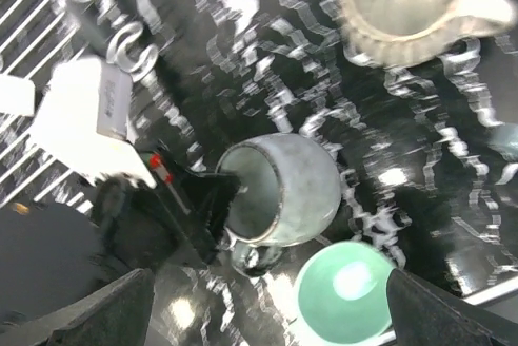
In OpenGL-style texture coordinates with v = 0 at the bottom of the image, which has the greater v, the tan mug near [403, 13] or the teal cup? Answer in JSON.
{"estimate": "the tan mug"}
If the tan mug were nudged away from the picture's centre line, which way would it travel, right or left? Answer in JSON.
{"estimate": "right"}
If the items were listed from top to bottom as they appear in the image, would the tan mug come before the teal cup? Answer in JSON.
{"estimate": "yes"}
